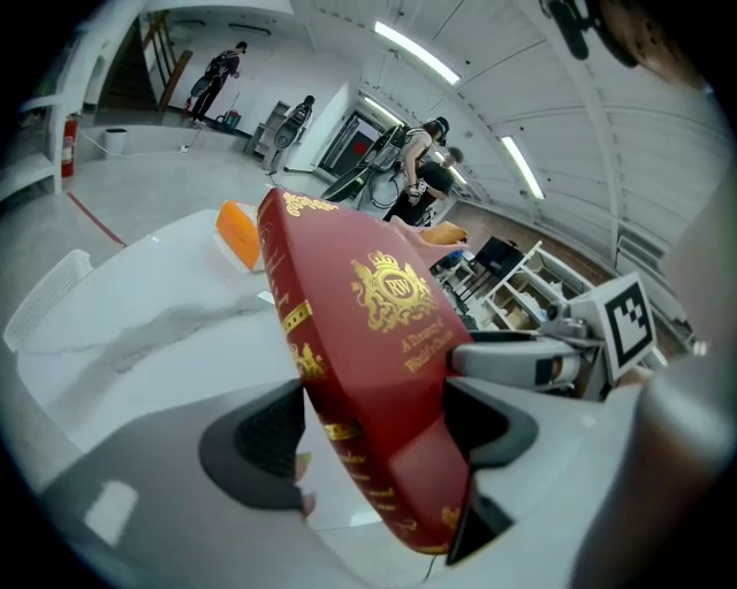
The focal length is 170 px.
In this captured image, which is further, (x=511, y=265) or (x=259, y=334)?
(x=511, y=265)

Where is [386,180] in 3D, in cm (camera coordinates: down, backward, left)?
(-88.7, -121.2, -9.6)

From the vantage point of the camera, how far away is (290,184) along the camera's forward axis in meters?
2.483

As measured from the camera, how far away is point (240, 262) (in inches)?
11.15

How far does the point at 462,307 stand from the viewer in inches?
136.31

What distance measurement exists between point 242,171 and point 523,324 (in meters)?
4.563

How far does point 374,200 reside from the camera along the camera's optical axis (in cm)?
128.7

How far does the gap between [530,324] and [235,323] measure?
3557 millimetres

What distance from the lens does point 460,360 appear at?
0.110 meters

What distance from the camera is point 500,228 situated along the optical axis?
3.752m

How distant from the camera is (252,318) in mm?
234

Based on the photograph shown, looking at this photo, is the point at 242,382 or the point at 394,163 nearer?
the point at 242,382

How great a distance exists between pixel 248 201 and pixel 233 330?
1.692 metres

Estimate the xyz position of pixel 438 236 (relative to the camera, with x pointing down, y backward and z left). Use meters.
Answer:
(-0.578, -1.654, -0.649)

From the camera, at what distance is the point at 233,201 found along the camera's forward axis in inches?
10.64

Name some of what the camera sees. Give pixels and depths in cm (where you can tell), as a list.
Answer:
- orange box [240, 234]: 26.4 cm
- book [381, 323]

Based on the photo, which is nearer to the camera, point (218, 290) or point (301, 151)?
point (218, 290)

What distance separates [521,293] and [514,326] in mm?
553
